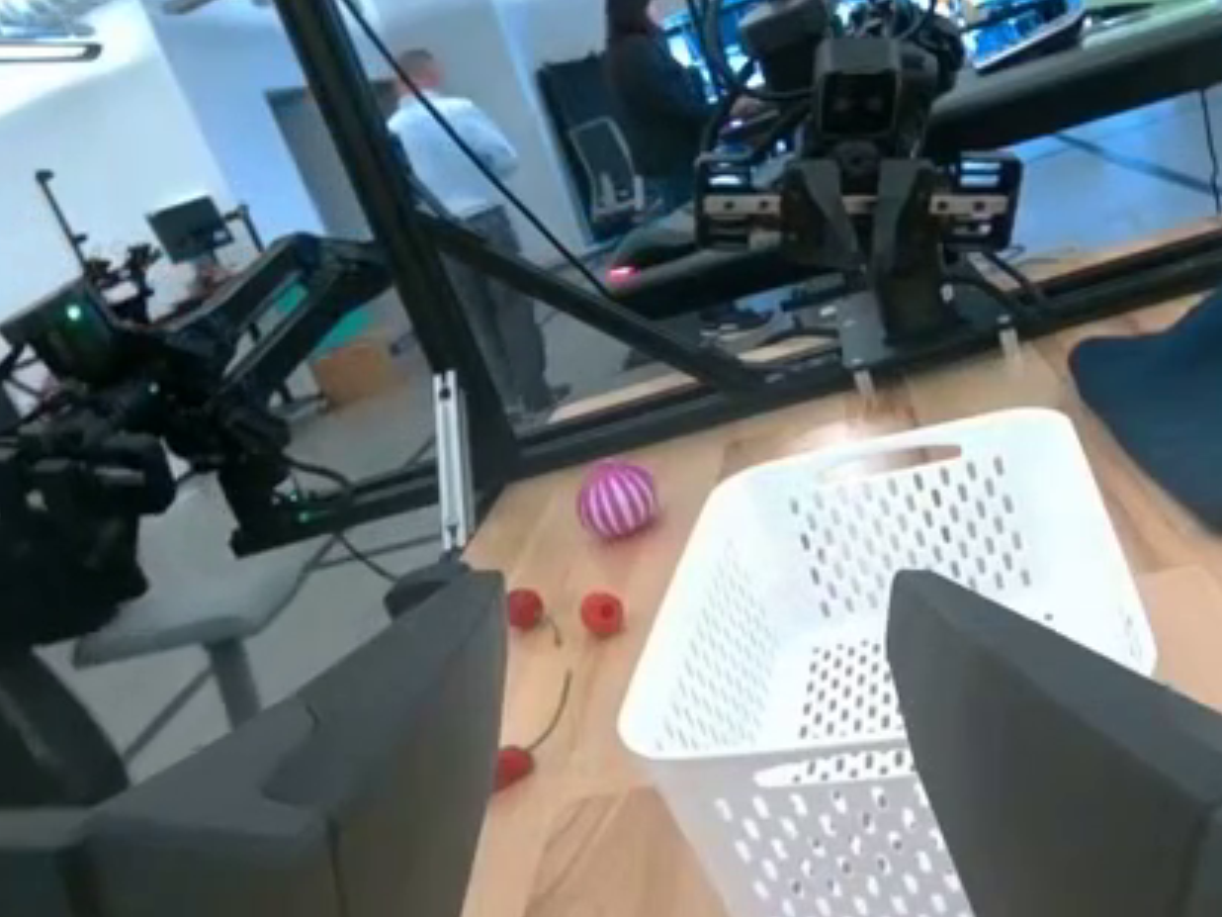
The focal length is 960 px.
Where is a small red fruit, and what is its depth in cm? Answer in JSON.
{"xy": [600, 603], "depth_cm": 52.1}
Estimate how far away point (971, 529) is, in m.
0.39
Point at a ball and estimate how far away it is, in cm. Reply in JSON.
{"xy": [618, 505], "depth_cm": 63.1}
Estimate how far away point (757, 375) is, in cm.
77.0
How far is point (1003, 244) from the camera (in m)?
0.57
